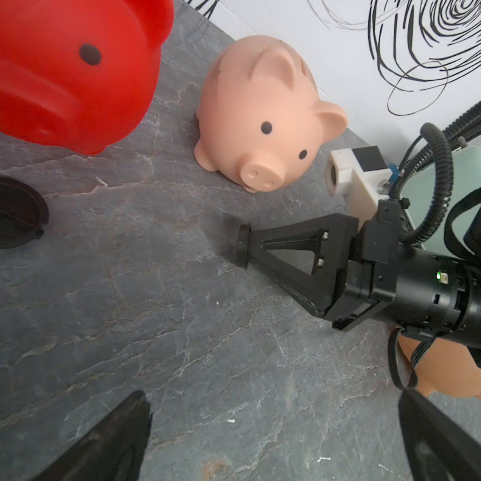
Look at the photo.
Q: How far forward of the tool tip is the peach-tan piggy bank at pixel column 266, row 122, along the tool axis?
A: about 0.137 metres
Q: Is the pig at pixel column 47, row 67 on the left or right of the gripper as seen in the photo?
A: left
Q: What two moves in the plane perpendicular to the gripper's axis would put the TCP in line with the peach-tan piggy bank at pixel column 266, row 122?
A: 0.005 metres left and 0.074 metres up
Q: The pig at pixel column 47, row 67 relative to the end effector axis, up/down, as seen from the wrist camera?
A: 0.098 metres up
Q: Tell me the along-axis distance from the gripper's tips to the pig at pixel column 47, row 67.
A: about 0.059 metres
